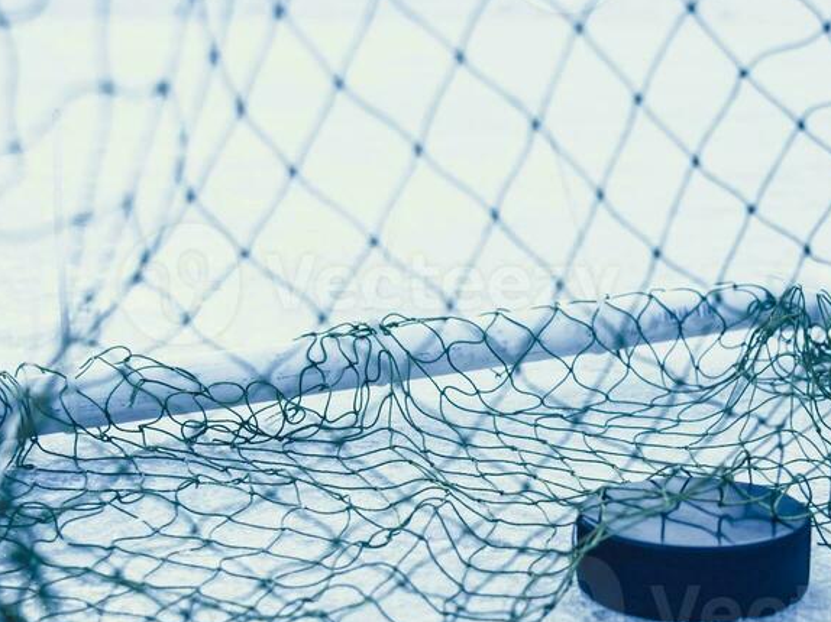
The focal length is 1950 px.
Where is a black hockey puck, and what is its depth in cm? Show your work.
Location: (694, 551)
Endpoints: (576, 540), (808, 551)
Apparent size = √((808 - 576)² + (551 - 540)²) = 232 px
Physical size ≈ 7.5 cm
Distance = focal length · physical size / apparent size = 1950 · 7.5 / 232 = 63.0 cm
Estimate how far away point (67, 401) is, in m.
0.737
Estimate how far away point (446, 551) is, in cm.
68.5
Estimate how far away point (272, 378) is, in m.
0.771
